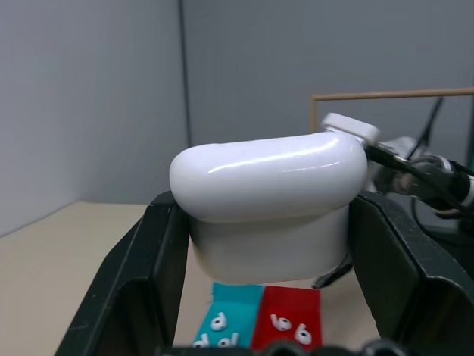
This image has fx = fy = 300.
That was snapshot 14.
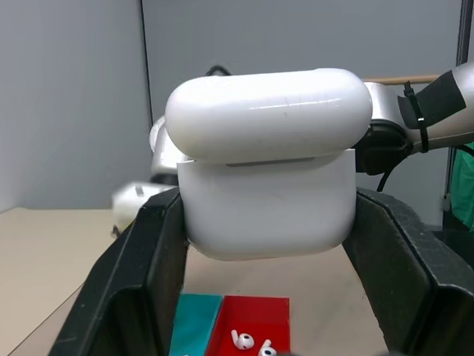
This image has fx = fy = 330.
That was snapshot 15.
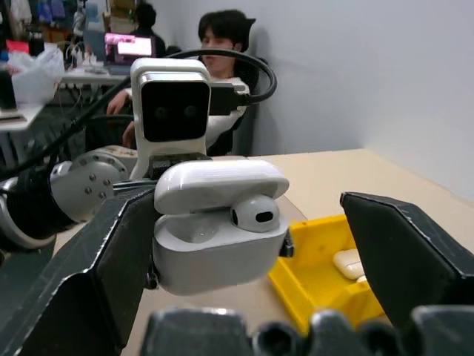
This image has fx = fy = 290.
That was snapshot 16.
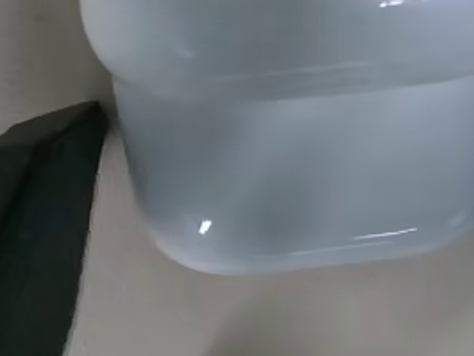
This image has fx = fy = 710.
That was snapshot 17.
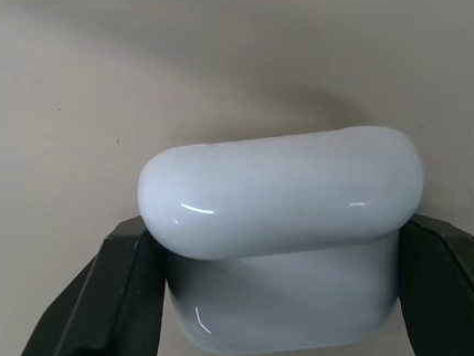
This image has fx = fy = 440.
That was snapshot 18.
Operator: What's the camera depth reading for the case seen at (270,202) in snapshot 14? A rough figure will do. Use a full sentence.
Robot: The photo places the case seen at (270,202) in snapshot 14 at a depth of 0.08 m.
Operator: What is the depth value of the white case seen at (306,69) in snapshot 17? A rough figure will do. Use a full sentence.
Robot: The distance between the lens and the white case seen at (306,69) in snapshot 17 is 0.07 m.
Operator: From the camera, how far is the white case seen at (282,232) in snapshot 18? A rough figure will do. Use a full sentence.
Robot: The estimated depth of the white case seen at (282,232) in snapshot 18 from the camera is 0.08 m.
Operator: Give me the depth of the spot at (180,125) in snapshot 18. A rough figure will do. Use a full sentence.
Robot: The distance from the camera to the spot at (180,125) in snapshot 18 comes out to 0.10 m.
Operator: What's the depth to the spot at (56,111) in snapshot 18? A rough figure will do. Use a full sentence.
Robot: The camera sees the spot at (56,111) in snapshot 18 at a depth of 0.10 m.
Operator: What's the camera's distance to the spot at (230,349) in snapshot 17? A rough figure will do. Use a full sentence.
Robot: Along the camera's viewing axis, the spot at (230,349) in snapshot 17 is 0.12 m out.
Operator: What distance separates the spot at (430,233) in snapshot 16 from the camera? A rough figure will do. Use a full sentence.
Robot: The z-distance from the camera to the spot at (430,233) in snapshot 16 is 0.07 m.
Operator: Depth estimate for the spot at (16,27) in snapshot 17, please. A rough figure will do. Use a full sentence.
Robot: The depth of the spot at (16,27) in snapshot 17 is 0.09 m.
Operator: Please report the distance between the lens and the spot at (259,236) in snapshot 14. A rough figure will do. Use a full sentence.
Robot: The range from the camera to the spot at (259,236) in snapshot 14 is 0.09 m.
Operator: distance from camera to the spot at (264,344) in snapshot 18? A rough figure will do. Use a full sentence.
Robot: The range from the camera to the spot at (264,344) in snapshot 18 is 0.09 m.
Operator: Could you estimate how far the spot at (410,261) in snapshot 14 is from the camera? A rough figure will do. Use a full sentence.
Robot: The estimated depth of the spot at (410,261) in snapshot 14 from the camera is 0.06 m.
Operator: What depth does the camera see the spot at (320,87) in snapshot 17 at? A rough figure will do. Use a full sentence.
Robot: The spot at (320,87) in snapshot 17 is at a depth of 0.08 m.
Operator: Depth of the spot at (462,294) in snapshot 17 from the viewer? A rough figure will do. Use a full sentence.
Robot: From the lens, the spot at (462,294) in snapshot 17 is about 0.11 m away.
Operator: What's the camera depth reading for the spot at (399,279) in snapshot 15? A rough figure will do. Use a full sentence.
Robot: The spot at (399,279) in snapshot 15 is at a depth of 0.07 m.
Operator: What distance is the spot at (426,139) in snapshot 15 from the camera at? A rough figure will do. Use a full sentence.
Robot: The estimated depth of the spot at (426,139) in snapshot 15 from the camera is 0.30 m.
